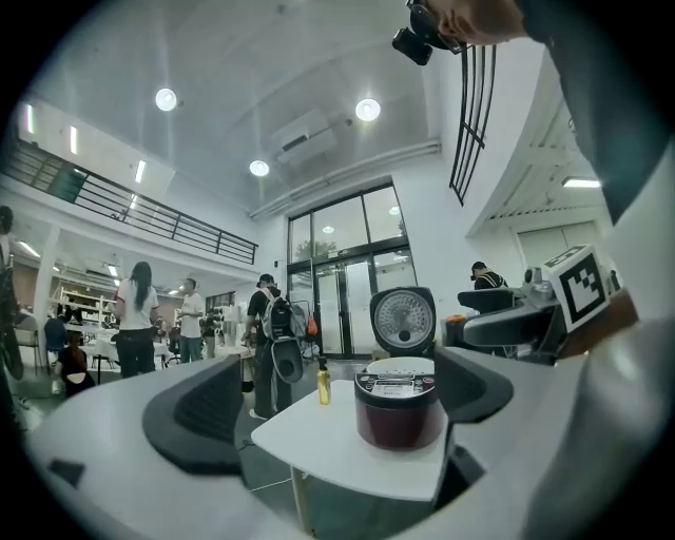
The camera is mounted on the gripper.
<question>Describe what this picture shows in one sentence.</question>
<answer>A fisheye gripper view of a bright, high-ceilinged hall with a rice cooker, lid open, on a white table and several people standing in the background.</answer>
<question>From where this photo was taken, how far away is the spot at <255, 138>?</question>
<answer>approximately 3.12 m</answer>
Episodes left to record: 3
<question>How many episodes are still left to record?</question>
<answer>3 episodes</answer>
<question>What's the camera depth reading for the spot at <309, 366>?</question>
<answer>approximately 3.26 m</answer>
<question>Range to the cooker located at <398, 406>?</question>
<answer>approximately 0.24 m</answer>
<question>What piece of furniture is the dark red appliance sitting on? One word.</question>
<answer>Table</answer>
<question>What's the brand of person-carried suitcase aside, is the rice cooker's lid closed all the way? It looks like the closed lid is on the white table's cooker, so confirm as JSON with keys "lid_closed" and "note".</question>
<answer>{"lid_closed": false, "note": "The lid is not closed; it is standing open."}</answer>
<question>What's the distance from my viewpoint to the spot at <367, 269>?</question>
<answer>approximately 3.80 m</answer>
